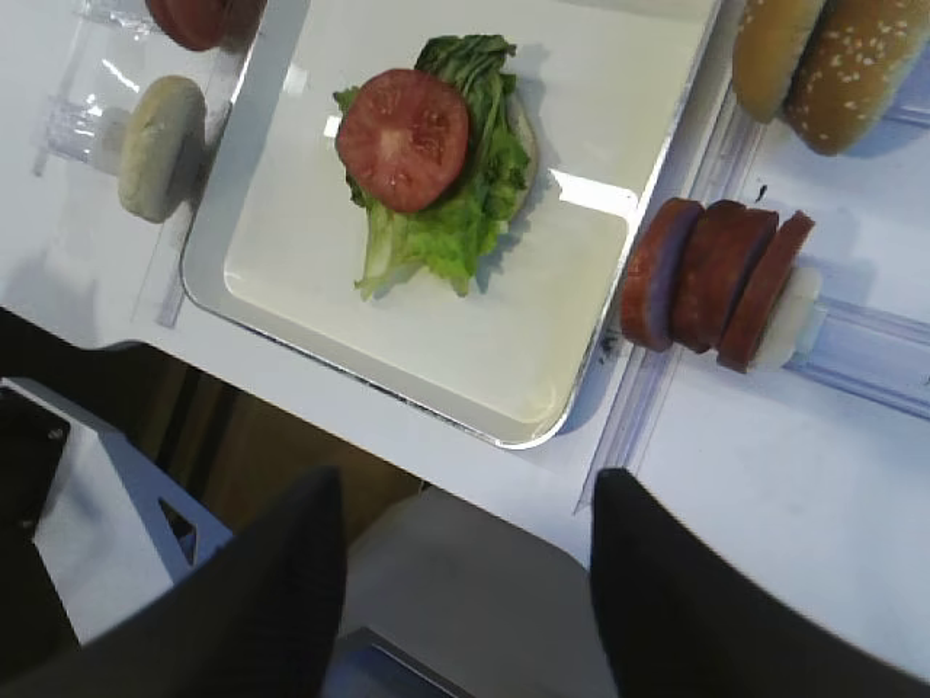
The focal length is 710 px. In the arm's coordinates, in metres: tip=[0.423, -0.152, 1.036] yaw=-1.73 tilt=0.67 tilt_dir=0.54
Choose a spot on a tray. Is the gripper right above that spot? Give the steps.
Tray: pixel (491, 359)
Where the gripper would land: (689, 454)
Offset right in the picture ≈ -0.095 m
Offset up in the picture ≈ 0.043 m
Picture right, in the arm's axes = (cos(yaw), sin(yaw)) = (cos(-1.73), sin(-1.73)) = (-0.159, -0.987)
Picture up, in the arm's axes = (-sin(yaw), cos(yaw)) = (0.987, -0.159)
Move = offset right × picture right + offset up × picture up = -0.095 × (-0.159, -0.987) + 0.043 × (0.987, -0.159) = (0.058, 0.087) m
Goal = tip + move = (0.423, -0.152) + (0.058, 0.087) = (0.481, -0.065) m
Distance to move = √(0.058² + 0.087²) = 0.105 m
Lined up (within 0.02 m)? 0.105 ≥ 0.02, so no
